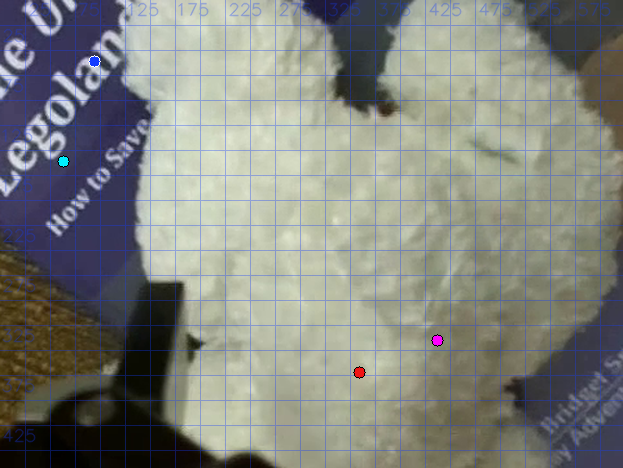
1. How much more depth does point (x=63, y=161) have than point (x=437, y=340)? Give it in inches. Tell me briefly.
2.4 inches behind.
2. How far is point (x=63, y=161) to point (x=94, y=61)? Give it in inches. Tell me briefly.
Somewhere around 1.1 inches.
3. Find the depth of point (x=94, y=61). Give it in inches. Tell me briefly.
9.6 inches, roughly.
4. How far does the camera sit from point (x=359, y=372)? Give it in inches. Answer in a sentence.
That's 7.5 inches.
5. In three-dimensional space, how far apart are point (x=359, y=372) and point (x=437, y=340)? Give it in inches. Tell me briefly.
0.7 inches
